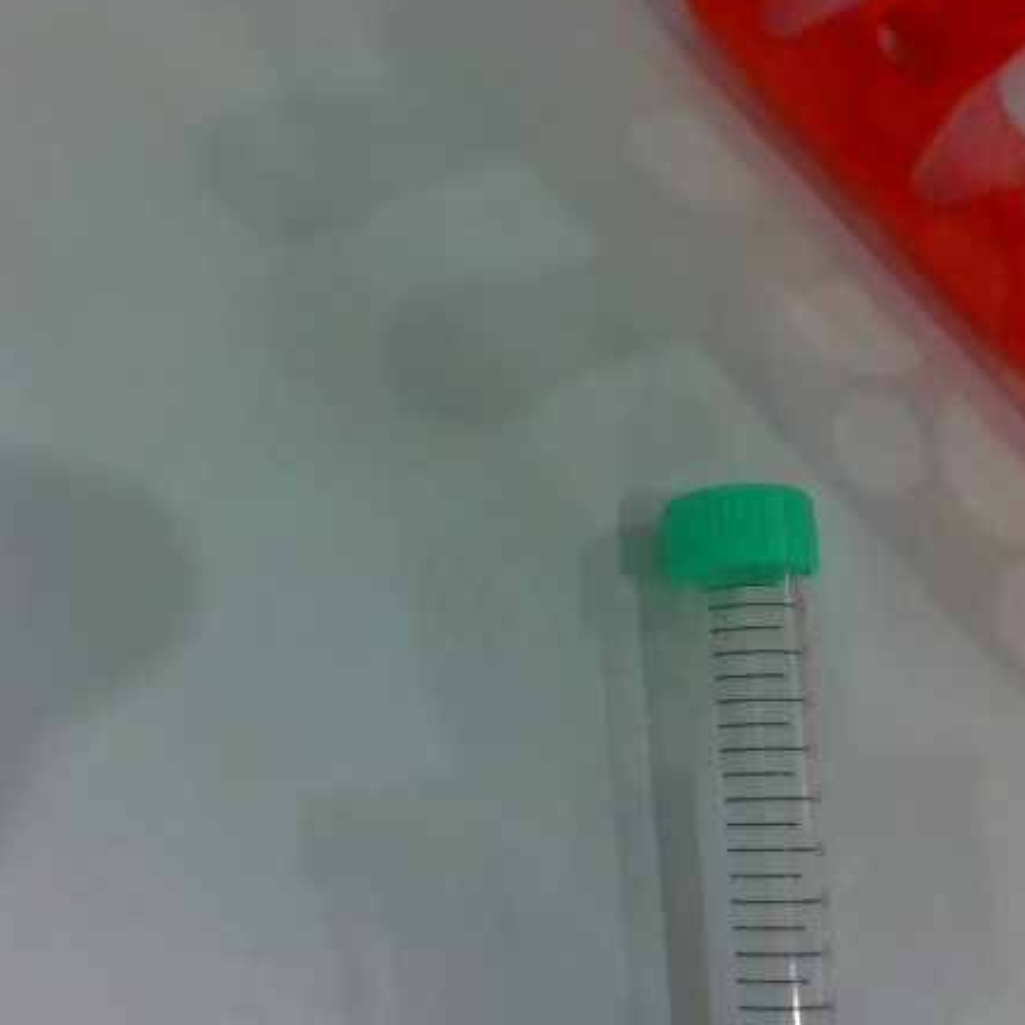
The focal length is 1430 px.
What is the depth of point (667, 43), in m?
0.223
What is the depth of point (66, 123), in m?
0.187
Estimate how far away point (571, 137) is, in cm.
21.2
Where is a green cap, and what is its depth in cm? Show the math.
Location: (730, 533)
Edge pixels: (662, 535), (817, 535)
Size in the image = 817 - 662 = 155 px
Physical size ≈ 2.0 cm
Distance = focal length · physical size / size in the image = 1430 · 2.0 / 155 = 18.5 cm
